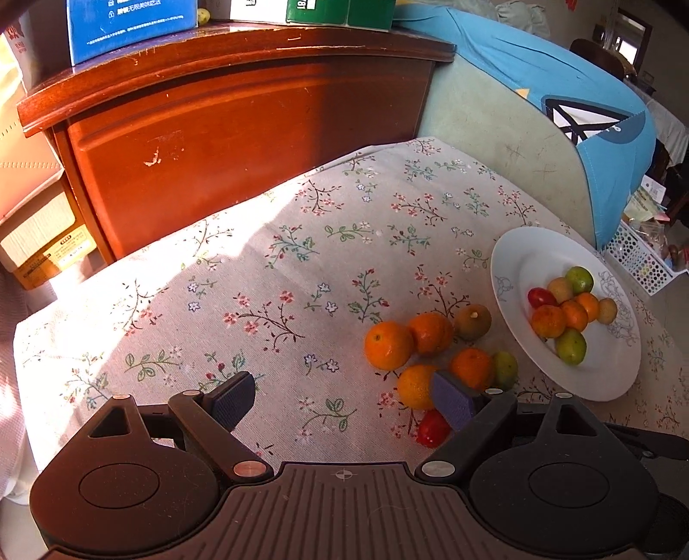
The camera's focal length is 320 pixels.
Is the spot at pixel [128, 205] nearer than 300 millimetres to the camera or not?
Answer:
Yep.
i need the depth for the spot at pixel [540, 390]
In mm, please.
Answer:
Roughly 213 millimetres.
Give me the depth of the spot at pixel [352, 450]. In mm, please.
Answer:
Roughly 177 millimetres.
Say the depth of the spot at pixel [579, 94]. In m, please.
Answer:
Roughly 0.247 metres.
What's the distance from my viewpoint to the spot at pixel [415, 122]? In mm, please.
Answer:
Roughly 423 millimetres.
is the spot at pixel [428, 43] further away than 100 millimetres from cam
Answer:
Yep.
